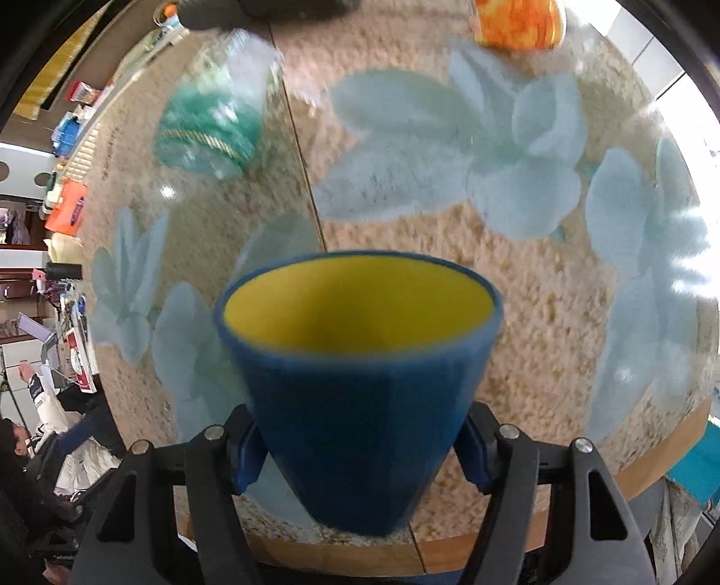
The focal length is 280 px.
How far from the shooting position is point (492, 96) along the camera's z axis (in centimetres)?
11.8

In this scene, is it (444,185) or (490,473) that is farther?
(444,185)

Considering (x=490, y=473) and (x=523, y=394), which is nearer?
(x=490, y=473)

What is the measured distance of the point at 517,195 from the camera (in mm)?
122

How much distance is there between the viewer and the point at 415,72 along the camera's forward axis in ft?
0.413

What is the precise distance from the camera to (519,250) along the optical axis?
0.406 ft

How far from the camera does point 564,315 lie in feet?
0.394

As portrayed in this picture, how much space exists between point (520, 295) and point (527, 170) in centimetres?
7.0

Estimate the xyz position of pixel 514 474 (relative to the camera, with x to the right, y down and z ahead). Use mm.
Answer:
(40, 45, 55)

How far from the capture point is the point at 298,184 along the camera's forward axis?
145 millimetres

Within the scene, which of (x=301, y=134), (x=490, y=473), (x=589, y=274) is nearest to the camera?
(x=490, y=473)

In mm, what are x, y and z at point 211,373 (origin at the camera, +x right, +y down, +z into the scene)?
(-105, 47, 167)

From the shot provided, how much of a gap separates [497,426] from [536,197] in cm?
11.7

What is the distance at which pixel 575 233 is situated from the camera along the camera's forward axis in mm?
116

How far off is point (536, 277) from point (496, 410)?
0.243 ft

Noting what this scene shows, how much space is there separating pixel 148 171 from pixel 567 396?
36.5cm

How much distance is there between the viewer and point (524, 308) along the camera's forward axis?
4.92 inches

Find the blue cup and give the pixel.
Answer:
(360, 396)
